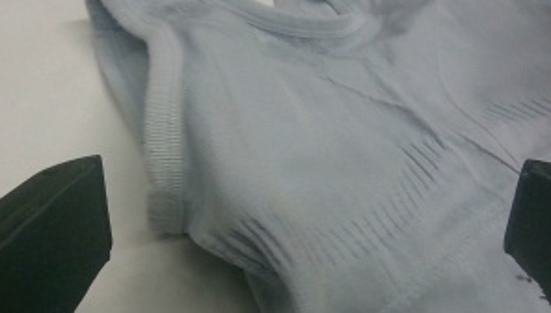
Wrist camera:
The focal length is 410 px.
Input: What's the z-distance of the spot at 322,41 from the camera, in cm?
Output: That's 26.0 cm.
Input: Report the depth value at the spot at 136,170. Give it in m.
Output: I'd estimate 0.196 m.
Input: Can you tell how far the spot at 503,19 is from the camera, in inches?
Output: It's 10.7 in away.
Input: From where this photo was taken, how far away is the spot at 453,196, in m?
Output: Estimated at 0.185 m.
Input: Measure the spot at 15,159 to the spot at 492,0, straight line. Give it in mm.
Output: About 307 mm, straight-line.
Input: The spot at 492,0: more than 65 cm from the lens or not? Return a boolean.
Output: False
